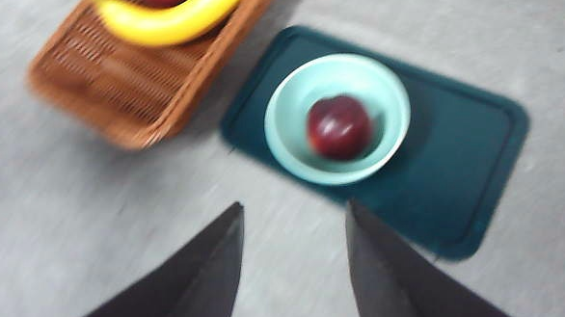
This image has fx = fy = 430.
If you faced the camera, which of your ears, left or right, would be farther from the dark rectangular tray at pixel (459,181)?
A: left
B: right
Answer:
B
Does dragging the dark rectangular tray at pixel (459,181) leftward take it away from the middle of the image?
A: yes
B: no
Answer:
B
